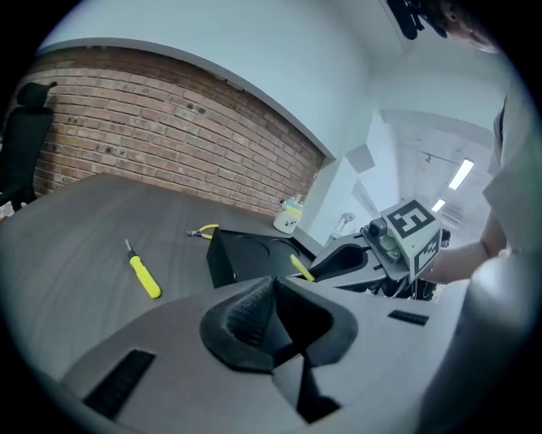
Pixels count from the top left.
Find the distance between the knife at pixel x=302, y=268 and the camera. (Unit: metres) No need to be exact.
approx. 0.16 m
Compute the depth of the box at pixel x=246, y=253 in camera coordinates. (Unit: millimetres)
approx. 230 mm
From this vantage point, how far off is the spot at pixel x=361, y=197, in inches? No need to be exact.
approx. 75 in
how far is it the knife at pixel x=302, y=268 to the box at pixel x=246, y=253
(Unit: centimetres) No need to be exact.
approx. 11 cm
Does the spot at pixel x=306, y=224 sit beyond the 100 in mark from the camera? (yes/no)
no
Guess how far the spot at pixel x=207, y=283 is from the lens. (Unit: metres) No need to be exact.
approx. 0.20 m
